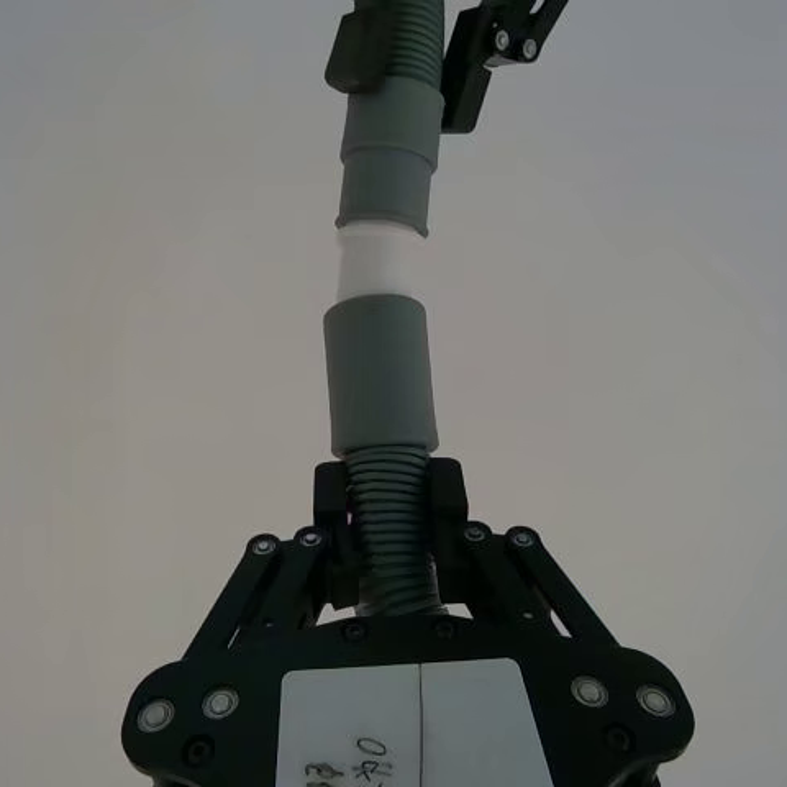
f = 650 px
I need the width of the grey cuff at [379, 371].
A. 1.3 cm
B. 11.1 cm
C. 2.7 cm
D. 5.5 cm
C
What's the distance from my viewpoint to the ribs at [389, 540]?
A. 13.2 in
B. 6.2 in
B
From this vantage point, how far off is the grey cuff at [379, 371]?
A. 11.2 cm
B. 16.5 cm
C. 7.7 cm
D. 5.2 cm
B
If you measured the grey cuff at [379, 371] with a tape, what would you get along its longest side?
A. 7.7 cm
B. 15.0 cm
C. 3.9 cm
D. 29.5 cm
C
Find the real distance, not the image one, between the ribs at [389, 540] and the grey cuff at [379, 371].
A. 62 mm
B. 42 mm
B
